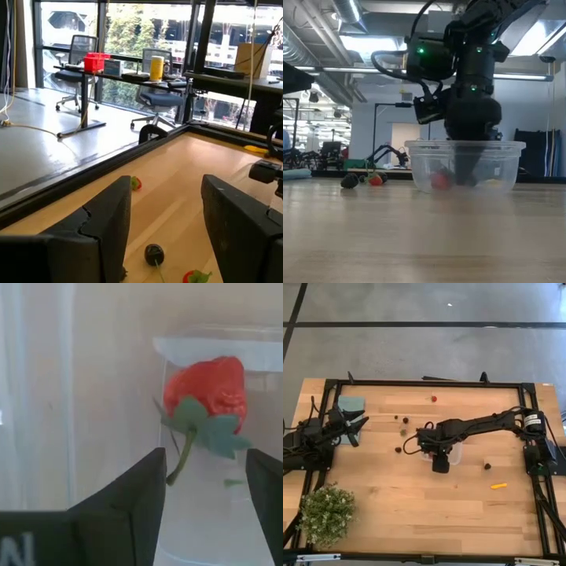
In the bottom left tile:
- gripper centering move for the red strawberry located at x=207, y=389: Right by 0.0 in and up by 1.3 in.
